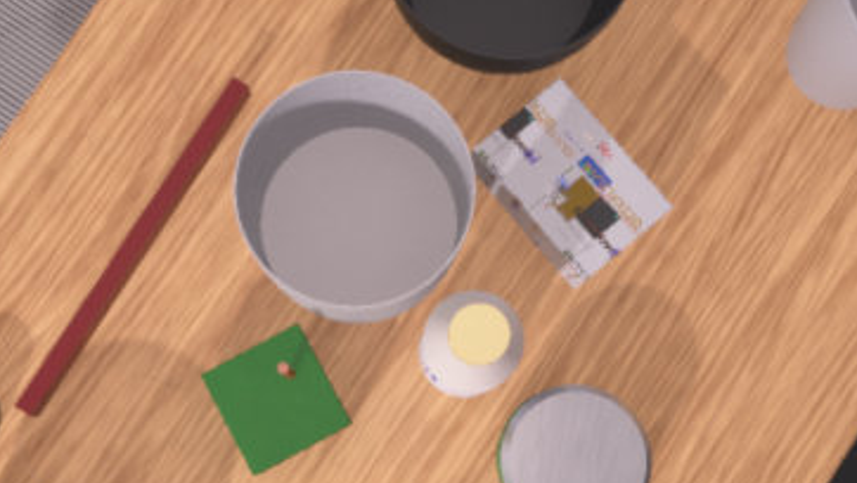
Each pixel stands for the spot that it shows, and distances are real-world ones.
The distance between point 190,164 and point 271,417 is 6.2 inches.
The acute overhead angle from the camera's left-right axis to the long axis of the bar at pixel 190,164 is 58 deg.
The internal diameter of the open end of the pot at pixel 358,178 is 4.8 inches.
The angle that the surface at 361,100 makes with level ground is 89 deg.
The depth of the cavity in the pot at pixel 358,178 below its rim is 3.7 inches.
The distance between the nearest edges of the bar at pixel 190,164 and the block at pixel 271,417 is 2.8 inches.
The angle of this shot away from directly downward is 10 deg.
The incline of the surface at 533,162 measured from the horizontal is 0 deg.
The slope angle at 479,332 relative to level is 0 deg.
